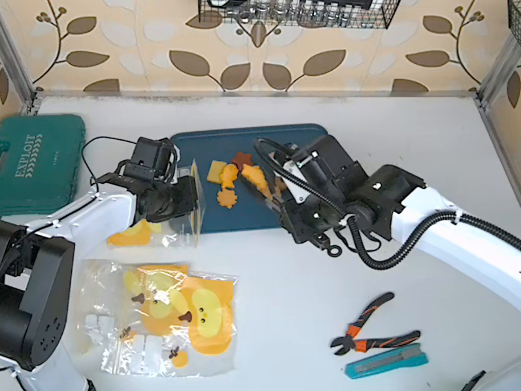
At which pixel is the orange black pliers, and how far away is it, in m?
(351, 341), 0.839 m
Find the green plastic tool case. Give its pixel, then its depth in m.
(35, 161), 1.036 m
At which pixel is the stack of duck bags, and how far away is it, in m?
(152, 320), 0.854 m
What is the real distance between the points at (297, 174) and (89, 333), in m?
0.47
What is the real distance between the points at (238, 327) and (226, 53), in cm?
62.9
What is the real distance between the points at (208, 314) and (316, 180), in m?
0.37
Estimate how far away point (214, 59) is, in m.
1.19
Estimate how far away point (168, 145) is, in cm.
78.1
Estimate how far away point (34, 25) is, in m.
1.11
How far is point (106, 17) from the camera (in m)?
1.09
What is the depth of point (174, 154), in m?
0.79
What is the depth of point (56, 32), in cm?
112.7
